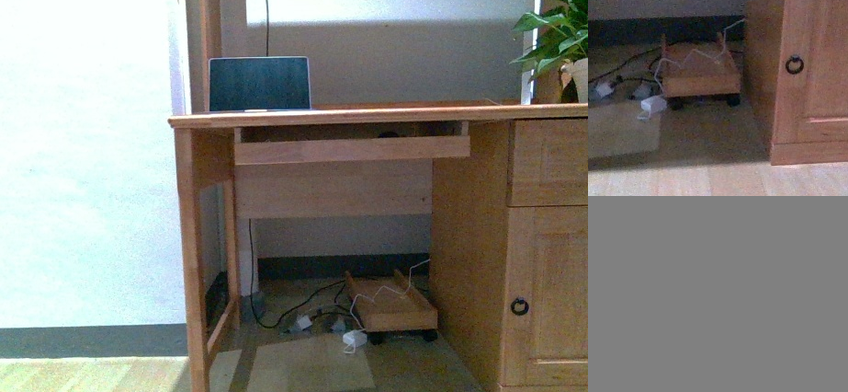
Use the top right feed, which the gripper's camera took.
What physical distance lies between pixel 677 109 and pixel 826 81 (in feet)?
1.794

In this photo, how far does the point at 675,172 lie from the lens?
102.5cm

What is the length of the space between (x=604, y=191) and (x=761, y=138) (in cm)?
46.0

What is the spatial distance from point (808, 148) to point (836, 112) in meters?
0.118

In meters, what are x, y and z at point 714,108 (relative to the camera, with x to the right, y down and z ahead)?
(-0.010, 0.036, 1.334)

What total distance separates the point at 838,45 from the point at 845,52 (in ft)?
0.084

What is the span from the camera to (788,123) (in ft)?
3.273

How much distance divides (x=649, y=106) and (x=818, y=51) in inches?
24.43

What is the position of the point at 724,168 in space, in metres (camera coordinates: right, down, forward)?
(0.016, 0.185, 1.035)

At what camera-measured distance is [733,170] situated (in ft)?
3.378

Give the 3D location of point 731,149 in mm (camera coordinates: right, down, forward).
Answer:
(37, 145, 1116)

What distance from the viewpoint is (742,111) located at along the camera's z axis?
1.313 m

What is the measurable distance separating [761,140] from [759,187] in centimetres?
21.2

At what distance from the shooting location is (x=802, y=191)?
3.097 feet

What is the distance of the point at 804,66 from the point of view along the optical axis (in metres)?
0.939

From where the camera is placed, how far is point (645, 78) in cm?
154.2

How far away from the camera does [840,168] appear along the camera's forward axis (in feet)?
3.344

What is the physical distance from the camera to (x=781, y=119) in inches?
39.01
